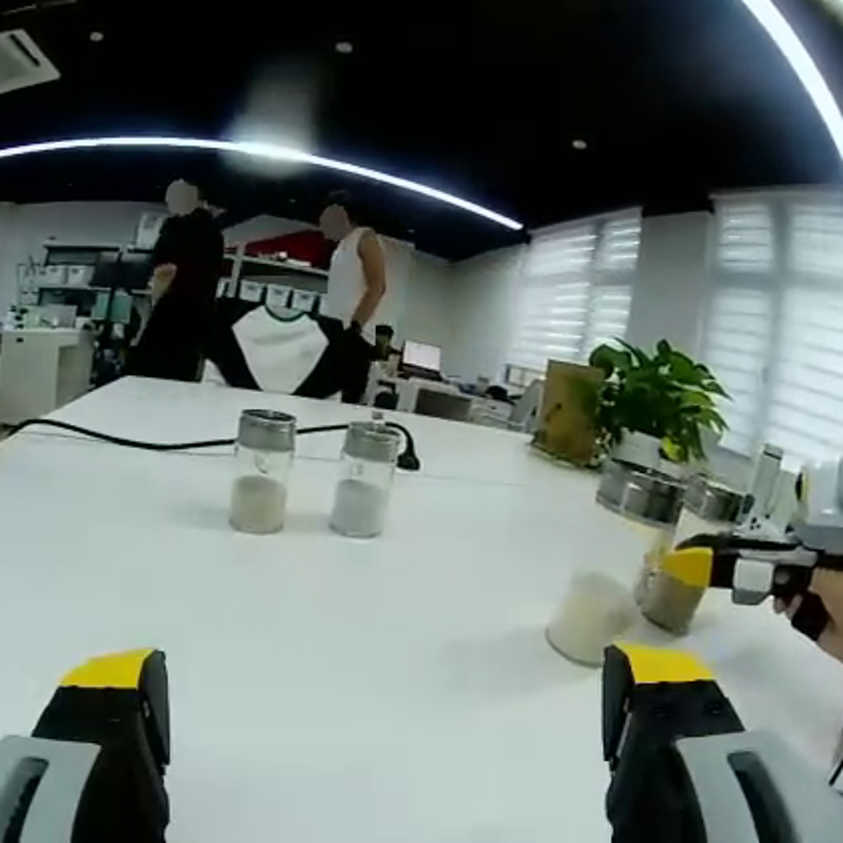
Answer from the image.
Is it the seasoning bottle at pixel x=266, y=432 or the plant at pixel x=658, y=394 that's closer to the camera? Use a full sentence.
Checking the seasoning bottle at pixel x=266, y=432 against the plant at pixel x=658, y=394, the one with less depth is the seasoning bottle.

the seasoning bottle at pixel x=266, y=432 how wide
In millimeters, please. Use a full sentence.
The seasoning bottle at pixel x=266, y=432 is approximately 41 millimeters in width.

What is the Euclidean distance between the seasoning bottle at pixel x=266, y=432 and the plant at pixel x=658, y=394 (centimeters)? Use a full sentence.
Between the seasoning bottle at pixel x=266, y=432 and the plant at pixel x=658, y=394, the distance is 85.2 centimeters.

